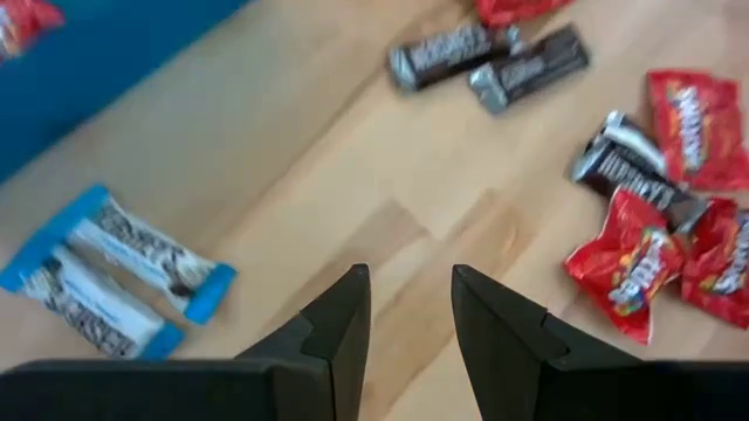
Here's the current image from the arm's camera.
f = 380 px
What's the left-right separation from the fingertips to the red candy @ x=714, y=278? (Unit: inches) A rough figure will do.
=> right by 8
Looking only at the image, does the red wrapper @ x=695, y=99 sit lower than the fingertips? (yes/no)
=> No.
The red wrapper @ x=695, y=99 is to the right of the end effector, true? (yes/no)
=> Yes.
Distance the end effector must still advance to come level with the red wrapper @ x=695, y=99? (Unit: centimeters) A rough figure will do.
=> 17
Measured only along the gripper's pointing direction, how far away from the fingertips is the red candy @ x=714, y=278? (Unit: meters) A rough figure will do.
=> 0.12
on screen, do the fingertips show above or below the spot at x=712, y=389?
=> Above.
